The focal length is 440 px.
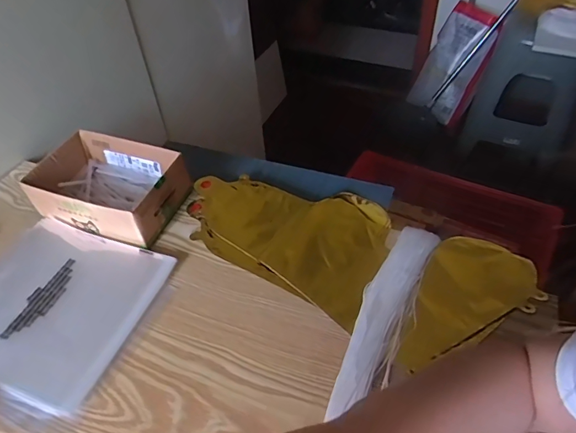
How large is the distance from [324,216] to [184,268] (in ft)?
0.659

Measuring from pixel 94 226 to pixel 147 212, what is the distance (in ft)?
0.277

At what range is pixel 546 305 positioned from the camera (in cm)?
49.8

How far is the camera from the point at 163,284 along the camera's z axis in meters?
0.537

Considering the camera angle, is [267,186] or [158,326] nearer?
[158,326]

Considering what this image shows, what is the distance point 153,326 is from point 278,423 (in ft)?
0.595

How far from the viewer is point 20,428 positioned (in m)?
0.428

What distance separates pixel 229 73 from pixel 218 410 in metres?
1.336

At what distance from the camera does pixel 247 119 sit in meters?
1.699

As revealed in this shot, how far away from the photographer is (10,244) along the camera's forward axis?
60.4 cm

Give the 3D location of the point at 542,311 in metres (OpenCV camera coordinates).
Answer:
(0.288, 0.108, 0.492)

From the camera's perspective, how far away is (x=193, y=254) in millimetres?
574

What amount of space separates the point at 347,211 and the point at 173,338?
0.291 m

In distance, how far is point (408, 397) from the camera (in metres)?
0.295

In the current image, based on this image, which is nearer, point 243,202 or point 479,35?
point 243,202

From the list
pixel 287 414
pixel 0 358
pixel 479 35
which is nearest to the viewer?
pixel 287 414

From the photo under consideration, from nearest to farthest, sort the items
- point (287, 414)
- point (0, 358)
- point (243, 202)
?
point (287, 414) < point (0, 358) < point (243, 202)

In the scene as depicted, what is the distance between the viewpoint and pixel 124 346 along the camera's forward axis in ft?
1.590

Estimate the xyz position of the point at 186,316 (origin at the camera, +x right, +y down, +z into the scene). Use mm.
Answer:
(-118, 116, 509)

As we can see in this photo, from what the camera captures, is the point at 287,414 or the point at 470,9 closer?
the point at 287,414

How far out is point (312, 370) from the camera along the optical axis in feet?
1.505

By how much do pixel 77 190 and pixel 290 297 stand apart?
35.6cm

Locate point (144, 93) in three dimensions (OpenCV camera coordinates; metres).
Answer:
(-0.321, -0.275, 0.974)
